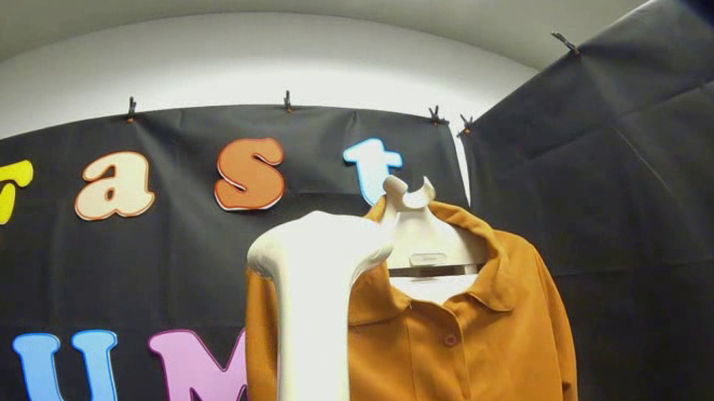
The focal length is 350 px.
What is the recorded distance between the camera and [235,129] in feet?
3.462

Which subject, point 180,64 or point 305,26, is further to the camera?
point 305,26

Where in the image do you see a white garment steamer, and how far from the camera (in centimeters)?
(312,361), 11.7 centimeters

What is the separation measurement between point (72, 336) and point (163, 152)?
0.644 meters

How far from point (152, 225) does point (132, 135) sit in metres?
0.366

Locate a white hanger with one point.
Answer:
(422, 248)

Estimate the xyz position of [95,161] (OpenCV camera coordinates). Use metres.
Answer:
(-0.743, -0.191, 0.834)

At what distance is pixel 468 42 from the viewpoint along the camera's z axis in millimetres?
2148

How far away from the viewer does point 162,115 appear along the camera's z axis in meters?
0.980

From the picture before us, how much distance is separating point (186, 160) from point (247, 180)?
0.201 metres

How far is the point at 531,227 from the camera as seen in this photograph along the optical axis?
102.6cm

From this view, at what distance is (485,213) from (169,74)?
4.266 feet

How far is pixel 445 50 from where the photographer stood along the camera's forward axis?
1915mm

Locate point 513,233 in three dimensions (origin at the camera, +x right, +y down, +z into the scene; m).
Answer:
(0.521, 0.096, 1.093)

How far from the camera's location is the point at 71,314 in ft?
2.027

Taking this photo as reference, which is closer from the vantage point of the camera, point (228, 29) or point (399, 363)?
point (399, 363)

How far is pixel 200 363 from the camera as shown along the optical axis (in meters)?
0.692

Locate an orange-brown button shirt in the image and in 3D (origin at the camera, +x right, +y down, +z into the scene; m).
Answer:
(470, 372), at (0.137, 0.214, 0.343)

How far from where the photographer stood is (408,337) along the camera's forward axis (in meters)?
0.349

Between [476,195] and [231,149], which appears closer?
[231,149]
